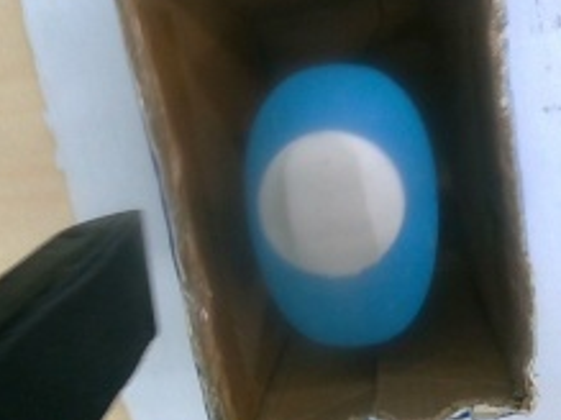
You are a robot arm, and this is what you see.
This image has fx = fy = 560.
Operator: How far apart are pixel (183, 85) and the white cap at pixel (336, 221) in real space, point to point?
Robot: 3.3 inches.
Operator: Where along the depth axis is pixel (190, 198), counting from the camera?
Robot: 6.7 inches.
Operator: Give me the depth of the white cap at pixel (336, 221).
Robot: 4.7 inches.
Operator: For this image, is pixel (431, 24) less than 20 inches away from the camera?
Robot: Yes.
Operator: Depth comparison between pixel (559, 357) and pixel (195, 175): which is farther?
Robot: Pixel (559, 357).
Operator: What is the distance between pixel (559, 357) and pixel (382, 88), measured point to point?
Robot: 9.7 inches.
